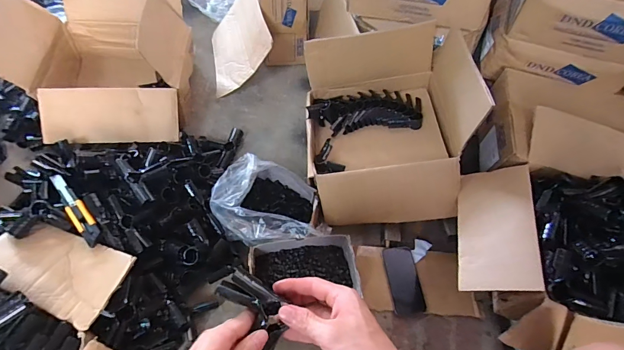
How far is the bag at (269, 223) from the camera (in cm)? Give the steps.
Opposite edges: (209, 199), (313, 199)
Physical size parallel to the image plane ≈ 23.3 cm
Size in pixels = 313 − 209 = 104 px
Focal length ≈ 360 px
Depth = focal length × physical size ÷ size in pixels = 360 × 23.3 ÷ 104 = 80.7 cm
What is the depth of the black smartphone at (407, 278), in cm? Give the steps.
Opposite edges: (396, 247), (411, 316)
Physical size parallel to the image plane ≈ 15.6 cm
Size in pixels = √((411 − 396)² + (316 − 247)²) = 71 px
Depth = focal length × physical size ÷ size in pixels = 360 × 15.6 ÷ 71 = 79.1 cm
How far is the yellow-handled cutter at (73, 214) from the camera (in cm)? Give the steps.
Opposite edges: (52, 175), (97, 242)
Physical size parallel to the image plane ≈ 15.8 cm
Size in pixels = √((97 − 52)² + (242 − 175)²) = 81 px
Depth = focal length × physical size ÷ size in pixels = 360 × 15.8 ÷ 81 = 70.2 cm
